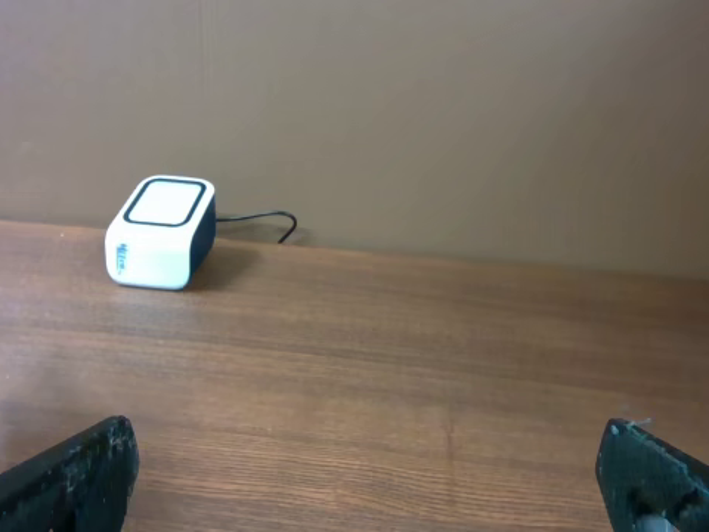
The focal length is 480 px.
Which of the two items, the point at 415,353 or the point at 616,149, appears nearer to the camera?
the point at 415,353

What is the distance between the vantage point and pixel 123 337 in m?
0.428

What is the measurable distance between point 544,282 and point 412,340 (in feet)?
0.753

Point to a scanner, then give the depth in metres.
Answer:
(164, 234), 0.493 metres

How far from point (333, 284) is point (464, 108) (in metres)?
0.262

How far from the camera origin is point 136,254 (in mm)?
494

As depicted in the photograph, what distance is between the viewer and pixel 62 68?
0.578m

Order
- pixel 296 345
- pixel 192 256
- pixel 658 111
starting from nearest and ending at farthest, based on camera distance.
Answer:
pixel 296 345
pixel 192 256
pixel 658 111

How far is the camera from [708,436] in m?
0.365

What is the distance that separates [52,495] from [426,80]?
0.563 meters

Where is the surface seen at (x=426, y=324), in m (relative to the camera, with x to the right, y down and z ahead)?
(0.073, 0.059, 0.483)

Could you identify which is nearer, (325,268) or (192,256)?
(192,256)

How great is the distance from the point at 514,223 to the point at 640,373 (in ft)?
0.826

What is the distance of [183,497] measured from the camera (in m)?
0.289

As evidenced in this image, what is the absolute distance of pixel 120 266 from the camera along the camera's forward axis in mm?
501

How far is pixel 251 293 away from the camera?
20.28 inches

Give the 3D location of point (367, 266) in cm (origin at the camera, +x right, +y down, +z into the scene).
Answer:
(1.6, 0.1, 59.6)

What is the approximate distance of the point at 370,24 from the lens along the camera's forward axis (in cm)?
53.8
